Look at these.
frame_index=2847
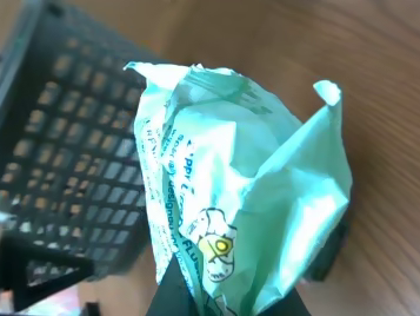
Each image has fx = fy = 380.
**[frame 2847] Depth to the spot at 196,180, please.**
Its depth is about 0.076 metres.

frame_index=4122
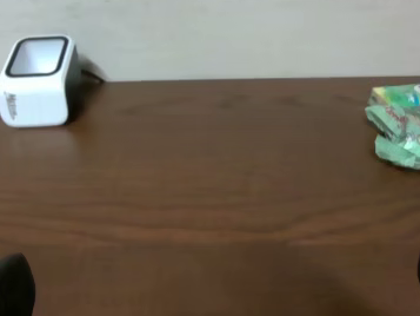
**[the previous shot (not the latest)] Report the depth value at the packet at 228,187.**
Close to 0.072 metres.

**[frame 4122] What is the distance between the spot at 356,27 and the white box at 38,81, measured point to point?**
Straight line: 0.455 metres.

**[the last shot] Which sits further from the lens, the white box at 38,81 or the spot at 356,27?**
That would be the spot at 356,27.

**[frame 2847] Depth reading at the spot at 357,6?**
Somewhere near 0.413 metres.

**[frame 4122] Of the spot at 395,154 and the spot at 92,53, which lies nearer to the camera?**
The spot at 395,154, by the look of it.

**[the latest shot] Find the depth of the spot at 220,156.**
It's about 0.433 metres away.

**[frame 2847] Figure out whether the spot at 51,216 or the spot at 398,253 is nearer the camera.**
Going with the spot at 398,253.

